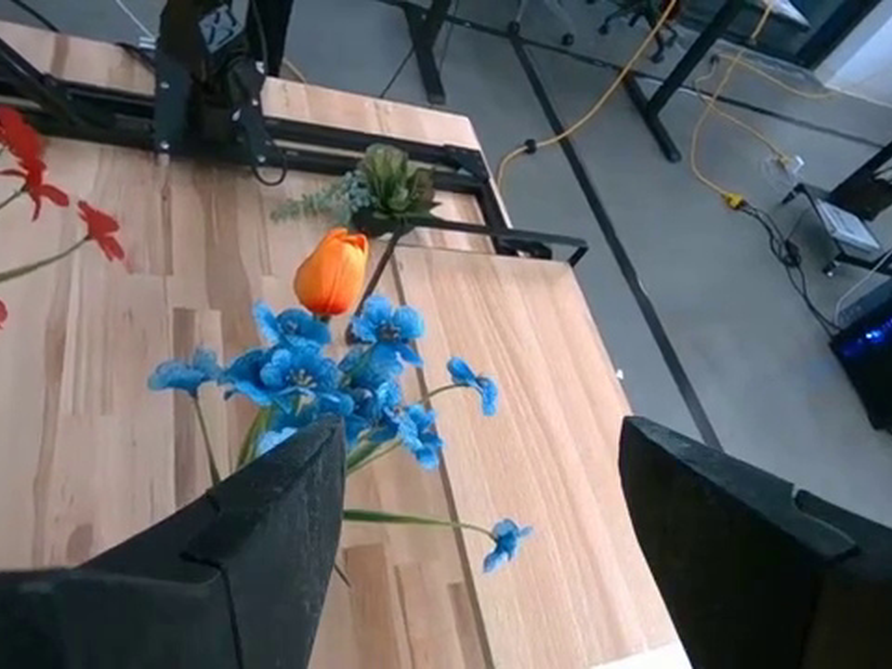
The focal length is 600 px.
From the hand's current position, the orange tulip is to the left.
From the lens, the orange tulip is about 29.2 cm away.
